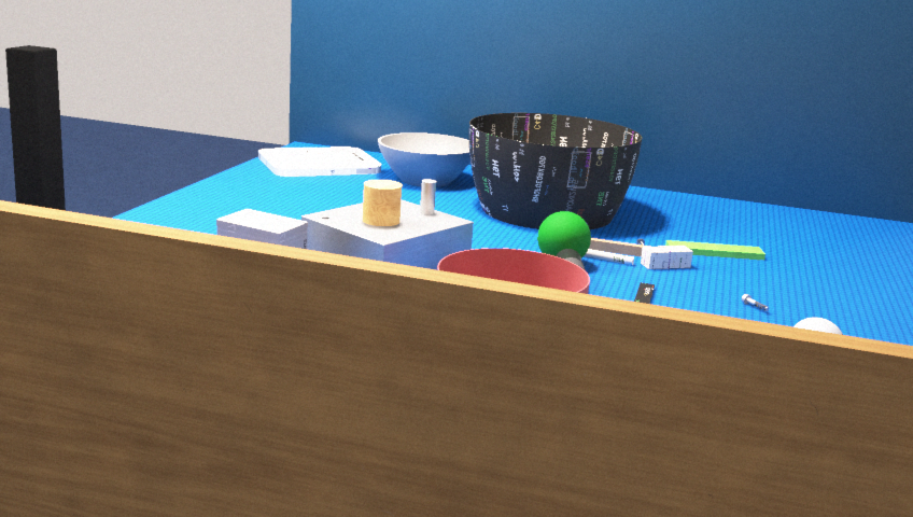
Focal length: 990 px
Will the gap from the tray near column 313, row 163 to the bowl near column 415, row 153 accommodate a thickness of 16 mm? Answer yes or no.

Yes.

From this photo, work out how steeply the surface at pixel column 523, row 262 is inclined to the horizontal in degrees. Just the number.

88

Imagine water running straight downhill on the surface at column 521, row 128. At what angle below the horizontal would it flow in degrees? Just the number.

85

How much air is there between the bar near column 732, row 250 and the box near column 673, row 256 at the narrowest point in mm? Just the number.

36

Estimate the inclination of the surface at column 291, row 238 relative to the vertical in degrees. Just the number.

0

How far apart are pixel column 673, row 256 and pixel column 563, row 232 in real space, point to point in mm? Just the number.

155

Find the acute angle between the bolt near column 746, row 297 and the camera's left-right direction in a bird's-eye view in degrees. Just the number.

61

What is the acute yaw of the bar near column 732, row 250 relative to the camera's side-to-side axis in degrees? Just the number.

1

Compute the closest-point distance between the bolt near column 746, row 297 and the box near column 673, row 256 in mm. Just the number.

123

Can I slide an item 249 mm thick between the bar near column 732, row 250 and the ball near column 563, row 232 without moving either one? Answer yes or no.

No.

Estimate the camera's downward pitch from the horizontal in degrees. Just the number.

18

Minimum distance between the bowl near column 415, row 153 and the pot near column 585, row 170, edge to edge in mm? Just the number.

33

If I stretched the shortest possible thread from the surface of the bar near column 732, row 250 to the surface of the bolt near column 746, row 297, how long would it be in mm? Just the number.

173

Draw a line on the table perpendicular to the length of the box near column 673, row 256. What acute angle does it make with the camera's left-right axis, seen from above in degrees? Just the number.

71

